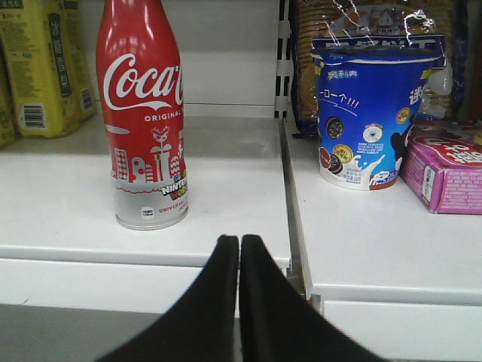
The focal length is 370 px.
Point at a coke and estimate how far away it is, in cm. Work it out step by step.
Position in the image: (139, 73)
Edge pixels: (104, 116), (182, 111)
Size in the image = √((182 − 104)² + (116 − 111)²) = 78 px
Physical size ≈ 4.8 cm
Distance from the camera = focal length × physical size ÷ size in the image = 370 × 4.8 ÷ 78 = 22.8 cm
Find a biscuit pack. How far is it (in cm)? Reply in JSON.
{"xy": [442, 164], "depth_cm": 27.1}
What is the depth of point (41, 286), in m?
0.230
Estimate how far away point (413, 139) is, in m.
0.324
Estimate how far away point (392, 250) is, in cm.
23.3
